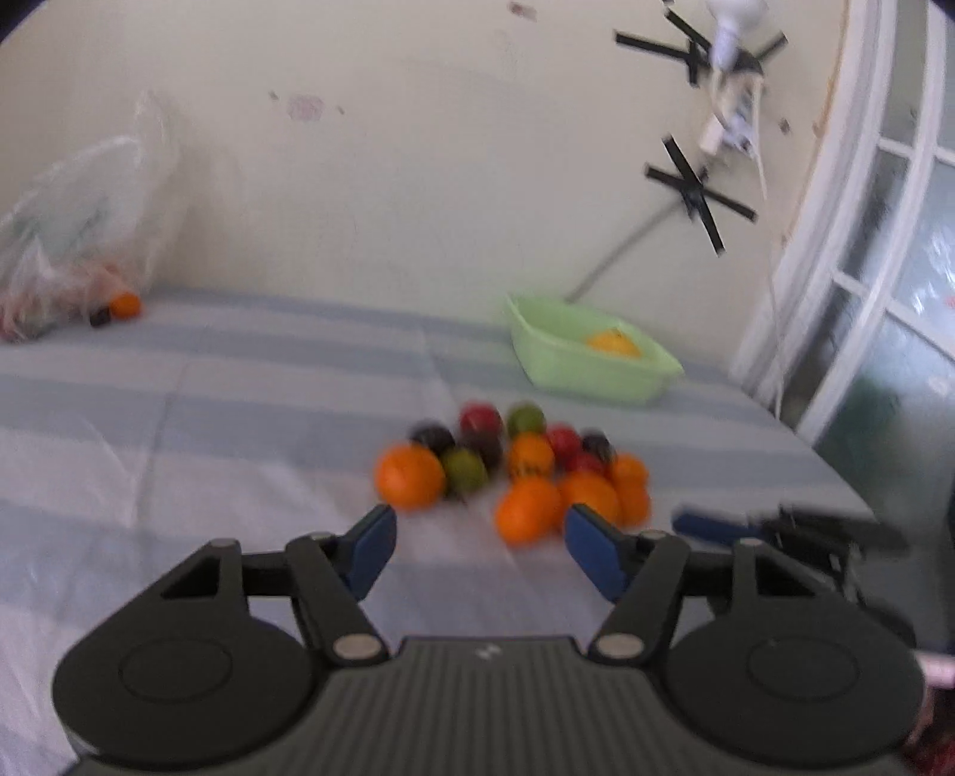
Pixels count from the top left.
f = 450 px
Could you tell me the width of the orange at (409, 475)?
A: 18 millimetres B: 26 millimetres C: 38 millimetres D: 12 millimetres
C: 38 millimetres
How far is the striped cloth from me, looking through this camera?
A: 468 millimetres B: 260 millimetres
B: 260 millimetres
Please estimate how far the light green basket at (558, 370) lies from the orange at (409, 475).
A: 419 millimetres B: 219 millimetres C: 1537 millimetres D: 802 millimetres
B: 219 millimetres
